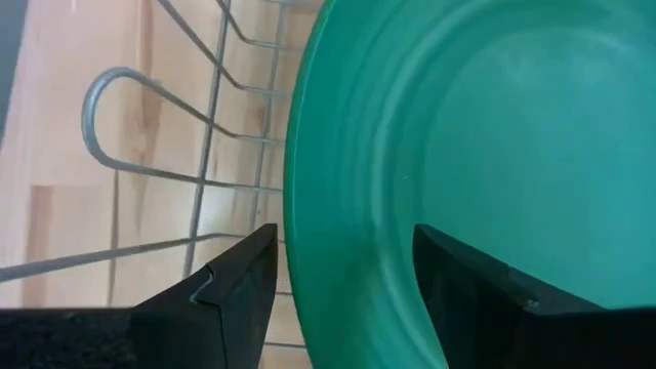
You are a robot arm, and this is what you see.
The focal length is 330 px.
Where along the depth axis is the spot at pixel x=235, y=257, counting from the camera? 7.9 centimetres.
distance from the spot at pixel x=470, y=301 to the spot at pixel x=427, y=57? 9.4 centimetres.
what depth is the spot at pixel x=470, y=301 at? 7.3 centimetres.
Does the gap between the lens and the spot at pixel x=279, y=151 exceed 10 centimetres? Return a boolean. True
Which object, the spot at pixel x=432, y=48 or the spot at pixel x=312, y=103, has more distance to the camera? The spot at pixel x=432, y=48.
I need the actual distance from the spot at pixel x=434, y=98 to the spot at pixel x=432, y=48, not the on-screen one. 1.9 centimetres.
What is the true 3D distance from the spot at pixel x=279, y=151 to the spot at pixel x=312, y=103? 9.9 centimetres.
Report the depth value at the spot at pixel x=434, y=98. 13.4 centimetres.
